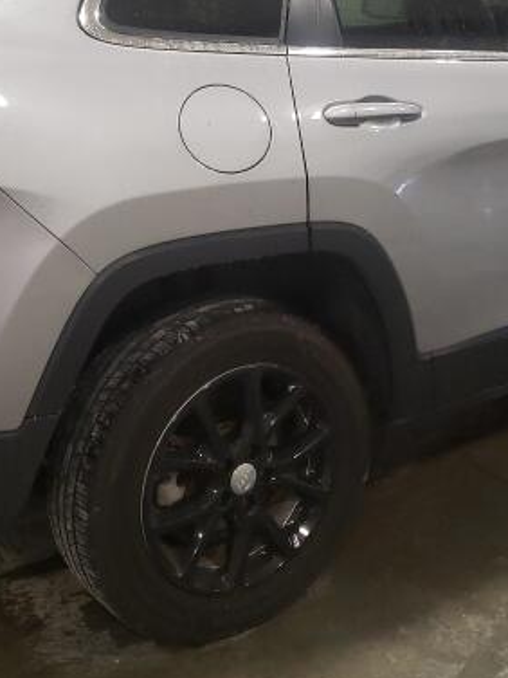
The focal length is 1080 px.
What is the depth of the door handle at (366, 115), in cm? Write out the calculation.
Edges: (322, 115), (421, 109)
Real span ≈ 20.6 cm
Span in pixels = √((421 - 322)² + (115 - 109)²) = 99 px
Depth = focal length · real span / span in pixels = 1080 · 20.6 / 99 = 224.7 cm
